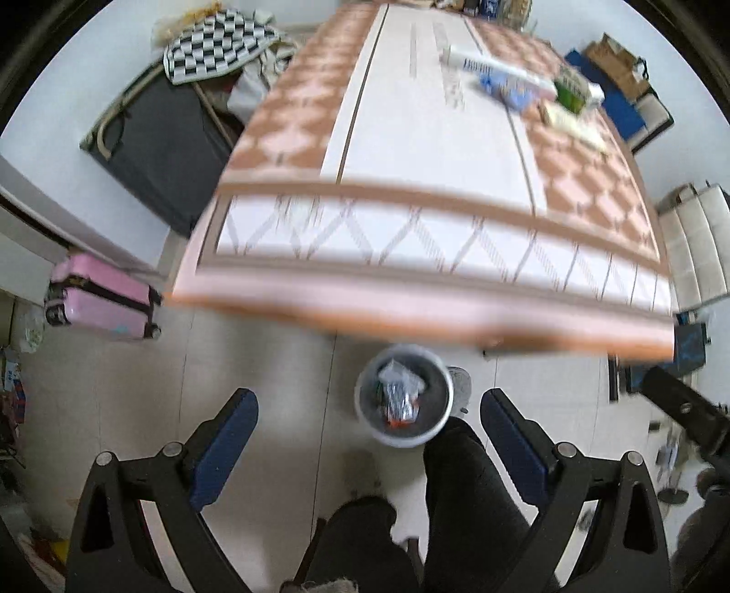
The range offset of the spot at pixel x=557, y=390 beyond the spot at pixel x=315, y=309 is 0.652 m.
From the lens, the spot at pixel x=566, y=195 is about 0.266 m away.
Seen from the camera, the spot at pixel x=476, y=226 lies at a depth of 0.253 m.
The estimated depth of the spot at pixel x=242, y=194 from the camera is 0.262 m.
